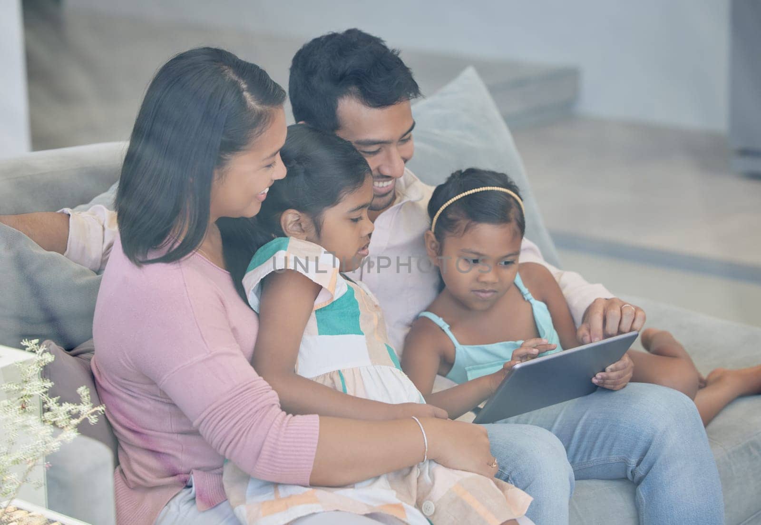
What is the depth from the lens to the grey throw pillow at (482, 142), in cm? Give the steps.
Edges: (460, 73), (557, 267)
Real span across the line of sight ≈ 31.5 cm
Apparent span = √((557 - 460)² + (267 - 73)²) = 217 px
Focal length ≈ 2690 px
Depth = focal length × real span / apparent span = 2690 × 31.5 / 217 = 390.5 cm
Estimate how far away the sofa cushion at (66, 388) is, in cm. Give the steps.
Edges: (83, 343), (114, 467)
Real span across the line of sight ≈ 15.6 cm
Apparent span = √((114 - 83)² + (467 - 343)²) = 128 px
Depth = focal length × real span / apparent span = 2690 × 15.6 / 128 = 327.8 cm
